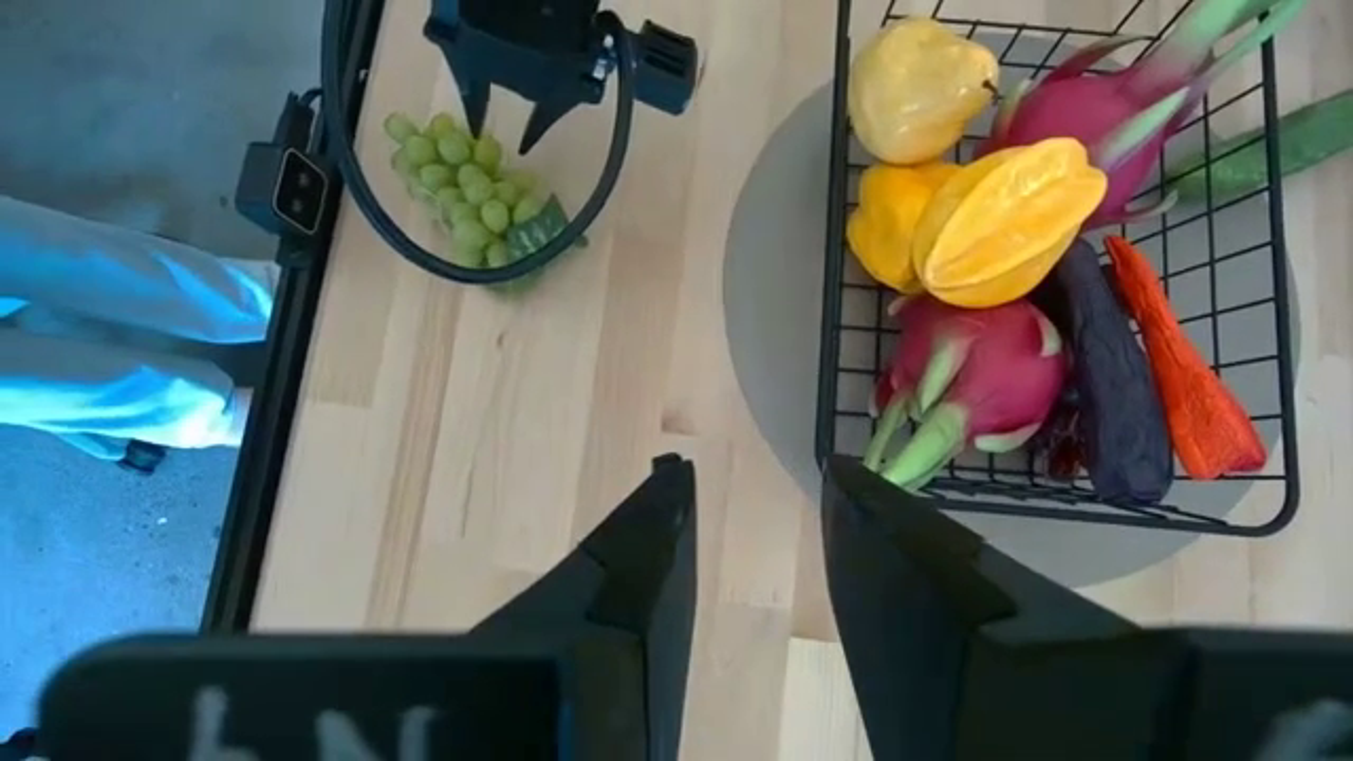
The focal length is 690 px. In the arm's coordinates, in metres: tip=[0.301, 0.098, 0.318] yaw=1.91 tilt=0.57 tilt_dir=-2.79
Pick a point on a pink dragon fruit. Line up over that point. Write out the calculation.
Pink dragon fruit: pixel (977, 368)
Spot straight below the gripper: (689, 517)
Error right in the picture ≈ 0.146 m
Error up in the picture ≈ 0.074 m
Picture right, in the arm's axes = (cos(yaw), sin(yaw)) = (cos(1.91), sin(1.91)) = (-0.333, 0.943)
Picture up, in the arm's axes = (-sin(yaw), cos(yaw)) = (-0.943, -0.333)
Move = error right * picture right + error up * picture up = 0.146 * (-0.333, 0.943) + 0.074 * (-0.943, -0.333) = (-0.118, 0.113) m
Target = tip + move = (0.301, 0.098) + (-0.118, 0.113) = (0.183, 0.211) m
Length of the move = sqrt((-0.118)^2 + 0.113^2) = 0.163 m
Lined up before the move (within 0.02 m)? 0.163 >= 0.02, so no
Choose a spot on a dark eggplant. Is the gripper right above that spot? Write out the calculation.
Dark eggplant: pixel (1110, 360)
Spot straight below the gripper: (689, 517)
Error right in the picture ≈ 0.218 m
Error up in the picture ≈ 0.079 m
Picture right, in the arm's axes = (cos(yaw), sin(yaw)) = (cos(1.91), sin(1.91)) = (-0.333, 0.943)
Picture up, in the arm's axes = (-sin(yaw), cos(yaw)) = (-0.943, -0.333)
Move = error right * picture right + error up * picture up = 0.218 * (-0.333, 0.943) + 0.079 * (-0.943, -0.333) = (-0.147, 0.179) m
Target = tip + move = (0.301, 0.098) + (-0.147, 0.179) = (0.154, 0.277) m
Length of the move = sqrt((-0.147)^2 + 0.179^2) = 0.232 m
Lined up (within 0.02 m)? 0.232 >= 0.02, so no
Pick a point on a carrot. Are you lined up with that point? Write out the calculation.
Carrot: pixel (1174, 360)
Spot straight below the gripper: (689, 517)
Error right in the picture ≈ 0.249 m
Error up in the picture ≈ 0.078 m
Picture right, in the arm's axes = (cos(yaw), sin(yaw)) = (cos(1.91), sin(1.91)) = (-0.333, 0.943)
Picture up, in the arm's axes = (-sin(yaw), cos(yaw)) = (-0.943, -0.333)
Move = error right * picture right + error up * picture up = 0.249 * (-0.333, 0.943) + 0.078 * (-0.943, -0.333) = (-0.156, 0.209) m
Target = tip + move = (0.301, 0.098) + (-0.156, 0.209) = (0.145, 0.307) m
Length of the move = sqrt((-0.156)^2 + 0.209^2) = 0.261 m
Lined up (within 0.02 m)? 0.261 >= 0.02, so no
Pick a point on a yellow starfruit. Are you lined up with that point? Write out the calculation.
Yellow starfruit: pixel (1013, 218)
Spot straight below the gripper: (689, 517)
Error right in the picture ≈ 0.160 m
Error up in the picture ≈ 0.145 m
Picture right, in the arm's axes = (cos(yaw), sin(yaw)) = (cos(1.91), sin(1.91)) = (-0.333, 0.943)
Picture up, in the arm's axes = (-sin(yaw), cos(yaw)) = (-0.943, -0.333)
Move = error right * picture right + error up * picture up = 0.160 * (-0.333, 0.943) + 0.145 * (-0.943, -0.333) = (-0.190, 0.103) m
Target = tip + move = (0.301, 0.098) + (-0.190, 0.103) = (0.111, 0.201) m
Length of the move = sqrt((-0.190)^2 + 0.103^2) = 0.216 m
Lined up (within 0.02 m)? 0.216 >= 0.02, so no
